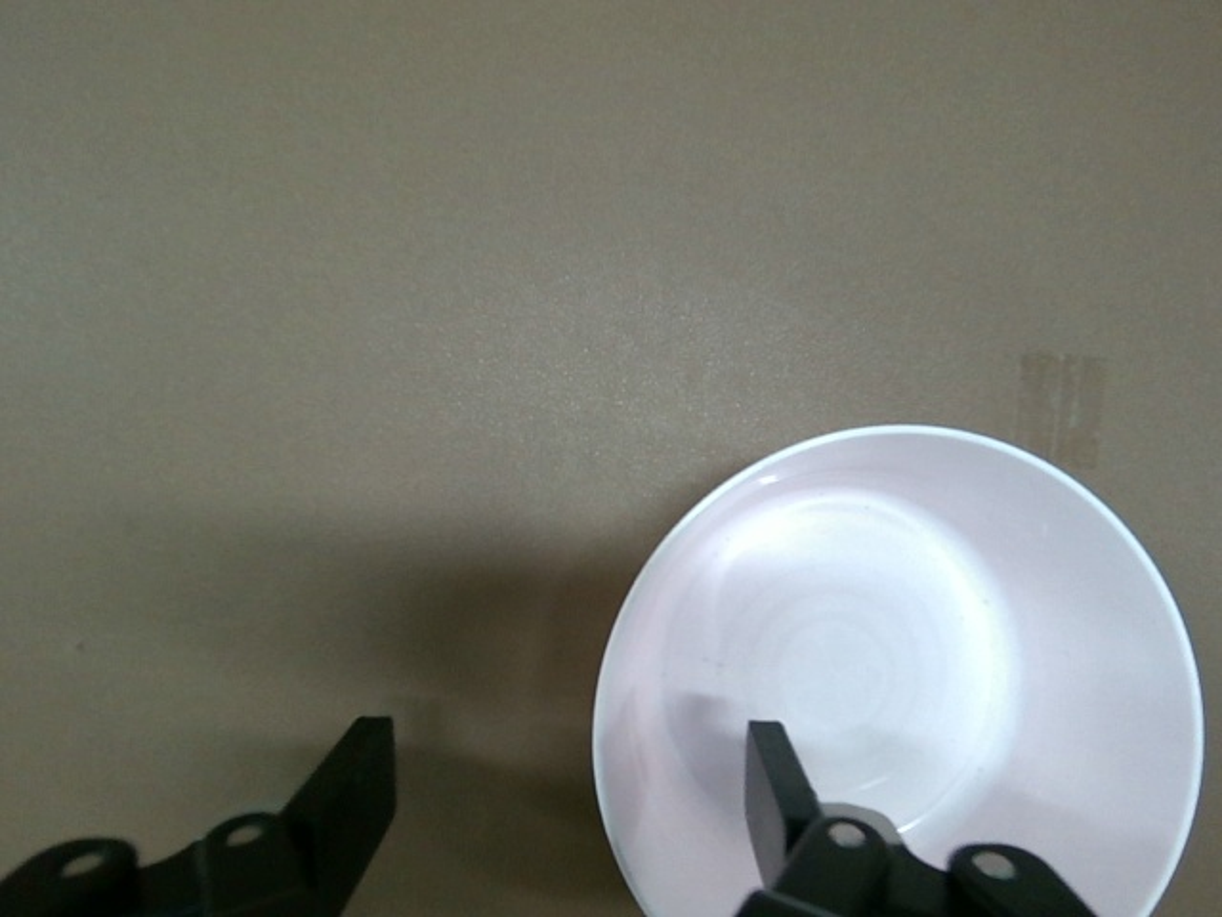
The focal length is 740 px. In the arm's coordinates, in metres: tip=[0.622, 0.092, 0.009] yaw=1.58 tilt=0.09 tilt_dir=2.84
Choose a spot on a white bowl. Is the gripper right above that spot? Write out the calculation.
White bowl: pixel (961, 639)
Spot straight below the gripper: (573, 718)
Offset right in the image ≈ 0.097 m
Offset up in the image ≈ 0.017 m
Image right, in the arm's axes = (cos(yaw), sin(yaw)) = (cos(1.58), sin(1.58)) = (-0.009, 1.000)
Image up, in the arm's axes = (-sin(yaw), cos(yaw)) = (-1.000, -0.009)
Move = offset right × image right + offset up × image up = 0.097 × (-0.009, 1.000) + 0.017 × (-1.000, -0.009) = (-0.018, 0.097) m
Goal = tip + move = (0.622, 0.092) + (-0.018, 0.097) = (0.604, 0.189) m
Distance to move = √((-0.018)² + 0.097²) = 0.099 m
Lined up (within 0.02 m)? 0.099 ≥ 0.02, so no
